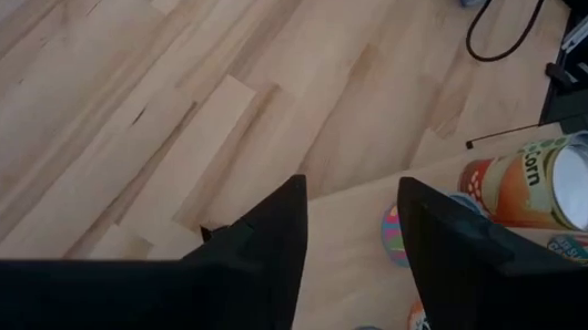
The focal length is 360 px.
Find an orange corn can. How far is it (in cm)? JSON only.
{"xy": [541, 185], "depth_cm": 27.4}
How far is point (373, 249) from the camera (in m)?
0.312
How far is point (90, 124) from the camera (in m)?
0.376
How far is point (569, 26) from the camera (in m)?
0.728
